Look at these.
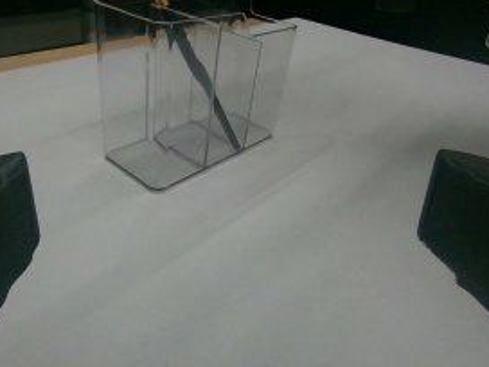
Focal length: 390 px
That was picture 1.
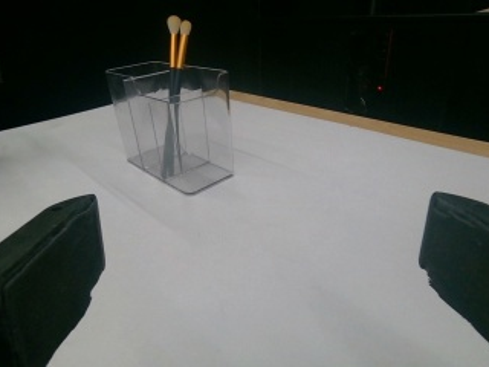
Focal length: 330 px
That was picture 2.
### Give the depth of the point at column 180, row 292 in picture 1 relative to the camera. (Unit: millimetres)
Approx. 178 mm

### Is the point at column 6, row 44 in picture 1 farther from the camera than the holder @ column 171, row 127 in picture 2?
Yes

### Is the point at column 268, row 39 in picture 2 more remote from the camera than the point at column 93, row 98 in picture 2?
Yes

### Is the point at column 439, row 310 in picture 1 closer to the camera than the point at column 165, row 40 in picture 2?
Yes

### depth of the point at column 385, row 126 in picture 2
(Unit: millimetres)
Approx. 493 mm

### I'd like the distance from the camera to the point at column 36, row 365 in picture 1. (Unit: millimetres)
Approx. 138 mm

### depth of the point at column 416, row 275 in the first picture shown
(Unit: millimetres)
Approx. 212 mm

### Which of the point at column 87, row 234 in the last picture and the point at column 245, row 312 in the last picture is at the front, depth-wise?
The point at column 87, row 234 in the last picture

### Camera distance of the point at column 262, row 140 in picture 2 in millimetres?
Approx. 416 mm

